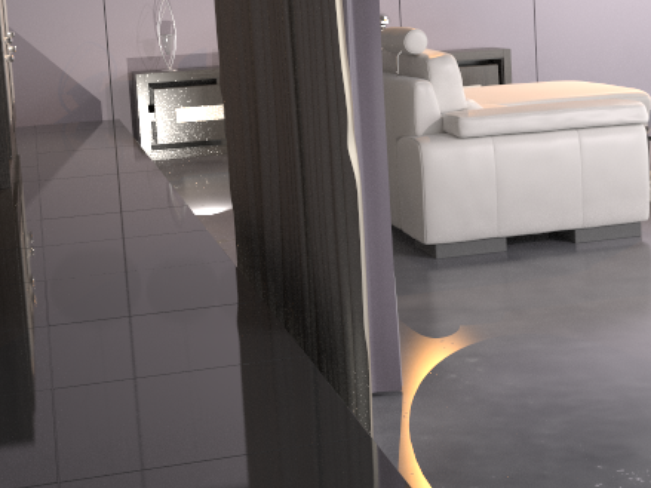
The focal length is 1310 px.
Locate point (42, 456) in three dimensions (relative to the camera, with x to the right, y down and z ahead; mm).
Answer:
(-461, 345, 2217)

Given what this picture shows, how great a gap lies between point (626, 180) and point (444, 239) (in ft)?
2.51

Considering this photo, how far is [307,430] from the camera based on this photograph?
2.24 meters

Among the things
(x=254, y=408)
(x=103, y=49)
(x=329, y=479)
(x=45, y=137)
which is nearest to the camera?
(x=329, y=479)

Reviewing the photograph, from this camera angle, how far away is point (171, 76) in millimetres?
8376

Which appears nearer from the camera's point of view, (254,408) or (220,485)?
(220,485)

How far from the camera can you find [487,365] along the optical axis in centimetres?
357

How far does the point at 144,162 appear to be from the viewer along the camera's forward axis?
19.5 feet

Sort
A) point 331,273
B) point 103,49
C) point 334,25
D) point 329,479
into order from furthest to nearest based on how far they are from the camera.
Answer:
point 103,49 > point 331,273 > point 334,25 > point 329,479

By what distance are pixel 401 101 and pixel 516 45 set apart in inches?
174

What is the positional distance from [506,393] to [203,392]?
42.1 inches

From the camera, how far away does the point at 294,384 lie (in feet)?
8.21

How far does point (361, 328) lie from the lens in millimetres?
2860

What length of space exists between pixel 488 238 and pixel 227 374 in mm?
2515

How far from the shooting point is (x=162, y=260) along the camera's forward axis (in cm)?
375

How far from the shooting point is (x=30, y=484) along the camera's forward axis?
82.5 inches

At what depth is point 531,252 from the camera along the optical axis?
195 inches

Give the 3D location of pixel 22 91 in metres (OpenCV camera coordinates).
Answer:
(-1.95, -0.99, 8.59)

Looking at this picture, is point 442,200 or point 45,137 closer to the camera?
point 442,200

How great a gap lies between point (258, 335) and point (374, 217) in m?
0.54

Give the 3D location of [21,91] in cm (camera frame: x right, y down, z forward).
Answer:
(-196, -99, 859)

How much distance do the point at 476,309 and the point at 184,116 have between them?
180 inches

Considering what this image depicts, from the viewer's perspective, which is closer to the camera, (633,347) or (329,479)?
(329,479)
